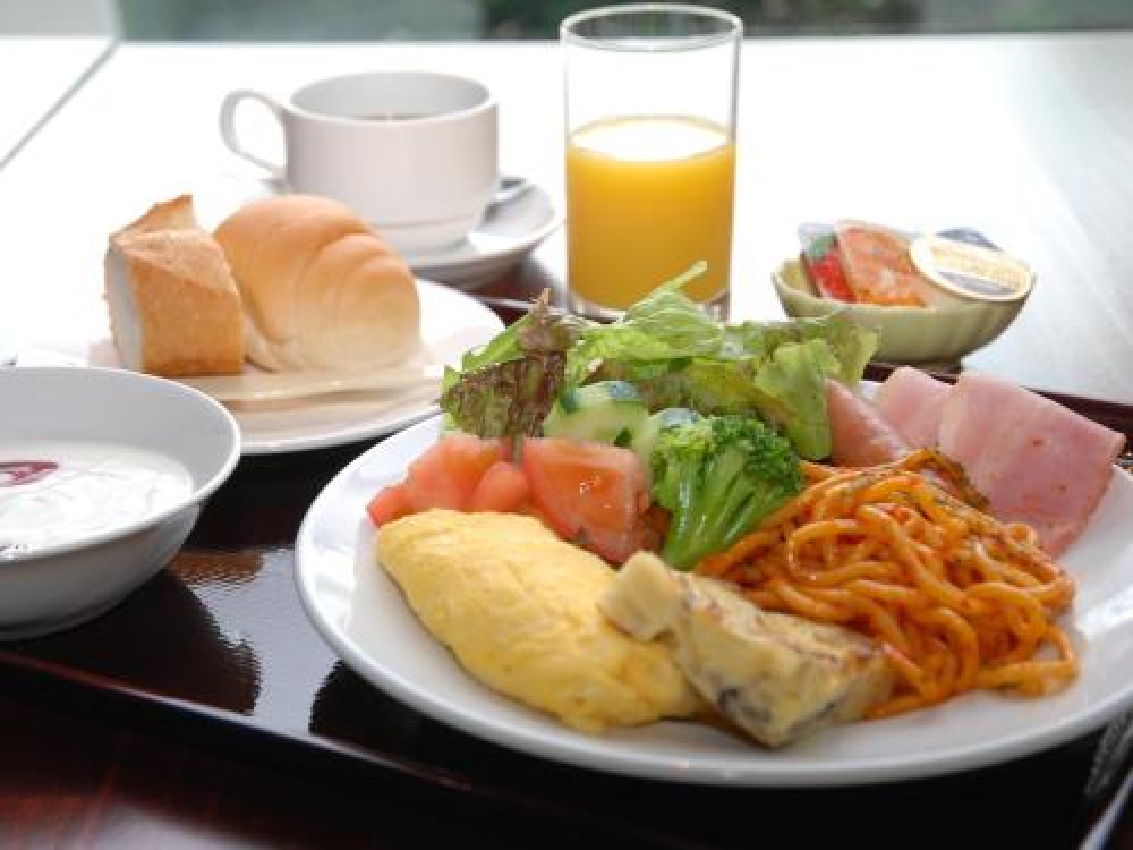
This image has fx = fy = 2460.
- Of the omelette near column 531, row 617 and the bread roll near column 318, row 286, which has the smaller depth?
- The omelette.
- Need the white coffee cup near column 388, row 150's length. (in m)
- 0.106 m.
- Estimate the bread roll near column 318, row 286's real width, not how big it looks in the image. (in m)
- 0.074 m.
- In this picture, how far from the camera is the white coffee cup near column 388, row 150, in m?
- 0.909 m.
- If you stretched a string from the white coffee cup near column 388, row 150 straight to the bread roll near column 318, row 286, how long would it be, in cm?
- 11.6 cm.
